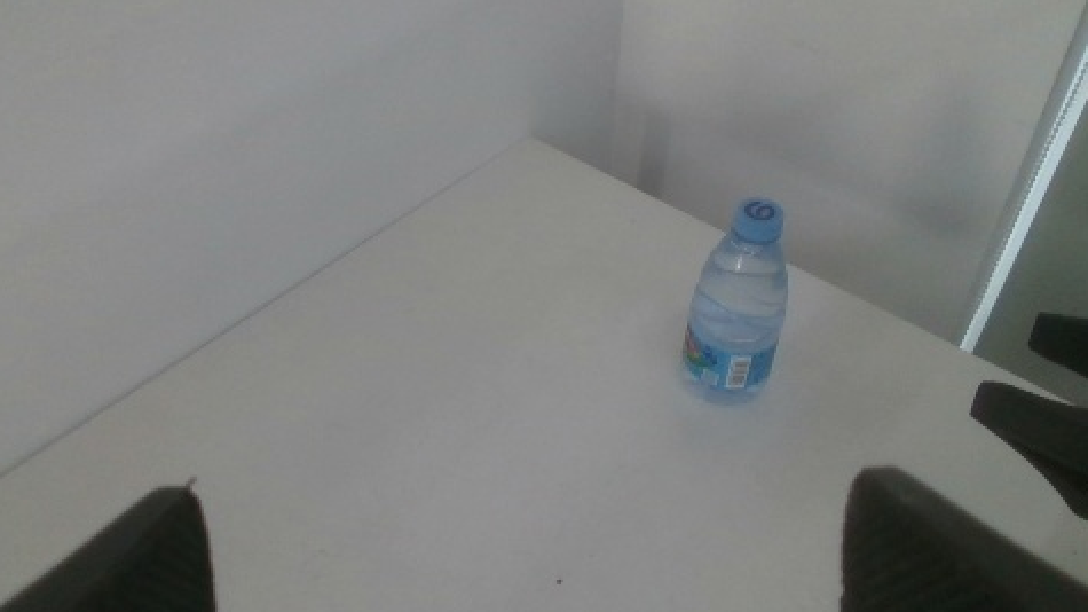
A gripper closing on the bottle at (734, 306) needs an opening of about 6 cm.
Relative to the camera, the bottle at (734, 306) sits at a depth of 67 cm.
